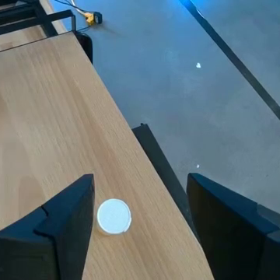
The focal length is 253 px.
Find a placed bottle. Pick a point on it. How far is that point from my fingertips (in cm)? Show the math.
Where the fingertips would meet: at (145, 182), depth ≈ 10.9 cm
Placed bottle: at (115, 216), depth ≈ 19.2 cm
Forward = object depth − fingertip depth = 19.2 − 10.9 = 8.3 cm
Right of the fingertips ≈ -1.5 cm
Down from the fingertips ≈ 4.0 cm
Straight-line distance = √(forward² + right² + down²) = √(8.3² + (-1.5)² + 4.0²) = 9.3 cm
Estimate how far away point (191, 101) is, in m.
1.569
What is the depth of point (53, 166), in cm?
26.6
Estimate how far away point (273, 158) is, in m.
1.472
